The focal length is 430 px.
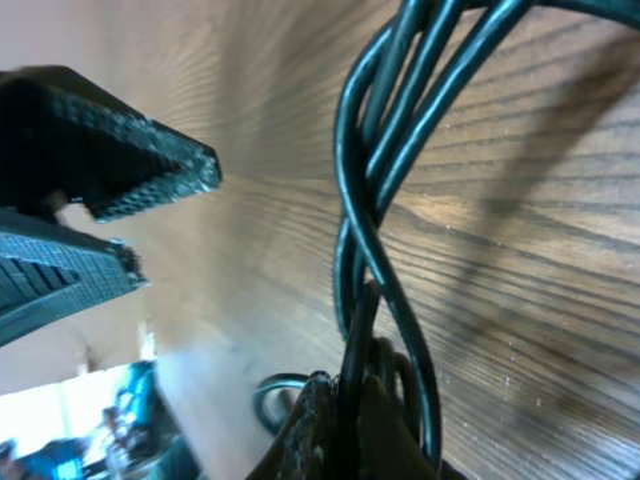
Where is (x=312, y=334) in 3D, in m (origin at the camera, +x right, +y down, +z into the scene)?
(-0.004, 0.060, 0.277)

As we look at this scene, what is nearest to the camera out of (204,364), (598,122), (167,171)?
(598,122)

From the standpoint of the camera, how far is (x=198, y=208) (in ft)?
1.490

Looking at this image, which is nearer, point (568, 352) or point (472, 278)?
point (568, 352)

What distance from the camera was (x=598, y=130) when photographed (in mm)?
114

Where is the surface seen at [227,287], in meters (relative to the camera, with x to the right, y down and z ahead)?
(-0.084, 0.044, 0.409)

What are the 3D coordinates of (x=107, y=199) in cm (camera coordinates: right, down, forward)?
(-9.2, -1.8, 19.6)

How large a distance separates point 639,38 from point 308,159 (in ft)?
0.563

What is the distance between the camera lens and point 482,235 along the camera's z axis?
153 mm

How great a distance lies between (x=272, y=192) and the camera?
298mm

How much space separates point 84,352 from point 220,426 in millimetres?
468

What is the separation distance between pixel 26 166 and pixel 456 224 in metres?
0.171

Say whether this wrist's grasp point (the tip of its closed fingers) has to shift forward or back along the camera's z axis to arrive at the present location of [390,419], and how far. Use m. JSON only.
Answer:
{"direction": "back", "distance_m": 0.023}

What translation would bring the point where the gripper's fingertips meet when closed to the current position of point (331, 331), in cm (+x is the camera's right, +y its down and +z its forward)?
(-0.1, 2.0, 16.2)

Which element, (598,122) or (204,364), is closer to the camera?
(598,122)

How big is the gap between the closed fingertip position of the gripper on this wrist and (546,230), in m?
0.083

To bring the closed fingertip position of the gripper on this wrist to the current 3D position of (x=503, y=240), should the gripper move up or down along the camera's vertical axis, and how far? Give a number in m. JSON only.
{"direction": "up", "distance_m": 0.034}

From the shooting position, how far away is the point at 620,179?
111 mm

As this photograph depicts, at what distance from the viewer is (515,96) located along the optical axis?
0.439ft

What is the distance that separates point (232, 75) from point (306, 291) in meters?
0.174

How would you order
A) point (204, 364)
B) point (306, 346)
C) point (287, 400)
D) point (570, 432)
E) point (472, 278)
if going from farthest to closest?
point (204, 364)
point (287, 400)
point (306, 346)
point (472, 278)
point (570, 432)

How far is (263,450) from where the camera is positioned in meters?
0.389

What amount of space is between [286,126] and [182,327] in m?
0.415

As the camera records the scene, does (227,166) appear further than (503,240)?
Yes

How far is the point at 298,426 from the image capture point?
70 millimetres

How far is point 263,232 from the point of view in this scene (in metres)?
0.321

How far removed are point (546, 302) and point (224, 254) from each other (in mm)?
312
